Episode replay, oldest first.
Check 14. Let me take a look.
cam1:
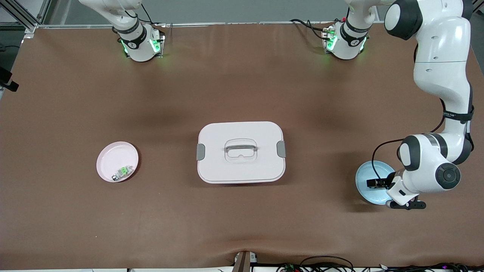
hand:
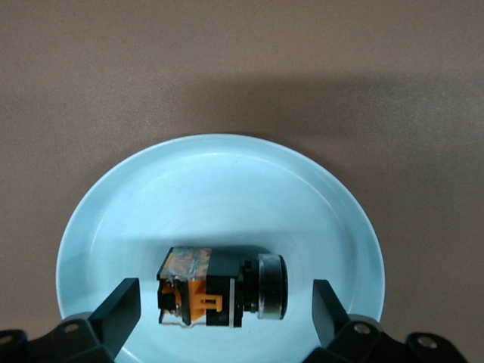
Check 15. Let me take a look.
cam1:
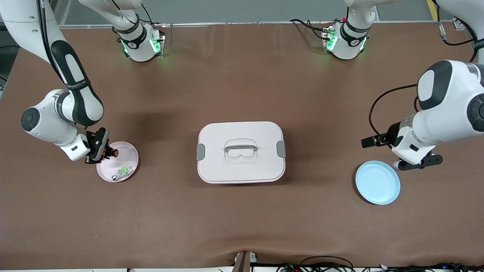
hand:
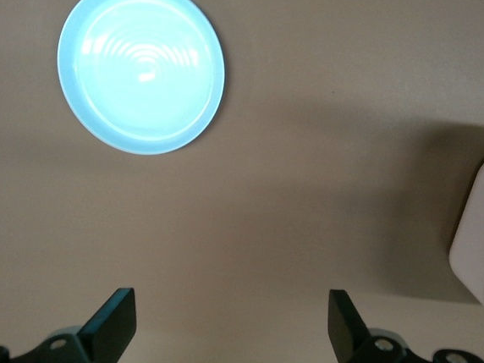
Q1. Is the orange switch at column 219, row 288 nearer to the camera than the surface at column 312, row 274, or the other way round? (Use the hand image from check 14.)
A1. orange switch at column 219, row 288

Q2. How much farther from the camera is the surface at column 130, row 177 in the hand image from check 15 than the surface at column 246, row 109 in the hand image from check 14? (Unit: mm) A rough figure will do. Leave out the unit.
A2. 263

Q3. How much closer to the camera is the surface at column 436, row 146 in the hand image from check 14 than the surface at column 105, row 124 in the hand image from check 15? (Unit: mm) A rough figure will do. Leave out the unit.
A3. 232

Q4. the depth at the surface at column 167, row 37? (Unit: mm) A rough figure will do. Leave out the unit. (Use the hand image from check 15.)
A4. 371

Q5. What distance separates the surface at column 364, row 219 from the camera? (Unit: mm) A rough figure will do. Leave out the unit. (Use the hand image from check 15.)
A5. 437

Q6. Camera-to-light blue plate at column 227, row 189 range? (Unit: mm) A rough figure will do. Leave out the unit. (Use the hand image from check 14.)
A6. 167

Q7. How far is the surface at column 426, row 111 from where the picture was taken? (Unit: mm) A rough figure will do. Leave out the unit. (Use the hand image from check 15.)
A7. 394

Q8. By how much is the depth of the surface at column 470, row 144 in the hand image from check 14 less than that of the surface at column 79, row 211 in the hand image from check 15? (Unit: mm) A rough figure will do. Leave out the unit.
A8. 274

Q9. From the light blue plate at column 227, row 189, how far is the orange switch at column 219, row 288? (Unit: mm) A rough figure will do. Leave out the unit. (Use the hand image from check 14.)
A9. 53

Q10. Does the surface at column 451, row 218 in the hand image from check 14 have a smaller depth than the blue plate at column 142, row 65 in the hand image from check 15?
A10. yes

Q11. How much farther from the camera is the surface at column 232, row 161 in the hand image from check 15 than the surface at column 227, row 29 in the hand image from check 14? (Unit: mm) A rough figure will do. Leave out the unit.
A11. 263

